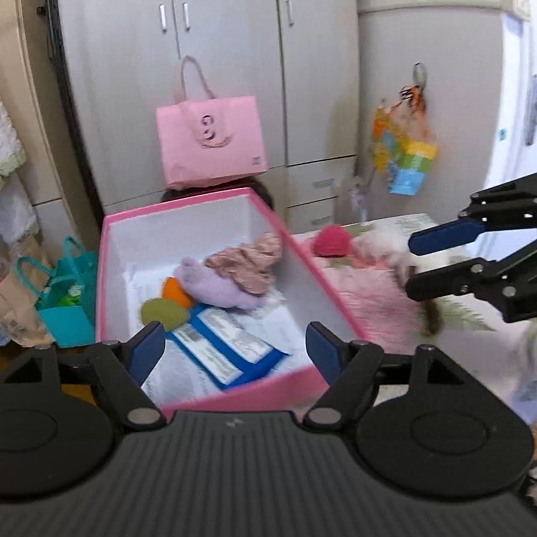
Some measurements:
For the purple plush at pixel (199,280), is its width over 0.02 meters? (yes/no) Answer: Yes.
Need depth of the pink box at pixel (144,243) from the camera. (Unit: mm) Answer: The camera is 430 millimeters from the pink box at pixel (144,243).
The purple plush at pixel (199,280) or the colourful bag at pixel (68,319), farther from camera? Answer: The colourful bag.
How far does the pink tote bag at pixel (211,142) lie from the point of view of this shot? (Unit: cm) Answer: The camera is 90.0 centimeters from the pink tote bag at pixel (211,142).
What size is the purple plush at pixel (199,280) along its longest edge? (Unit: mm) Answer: Somewhere around 101 millimeters.
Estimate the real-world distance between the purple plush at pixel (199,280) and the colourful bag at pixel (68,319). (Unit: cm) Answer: Best guess: 73.1 centimeters.
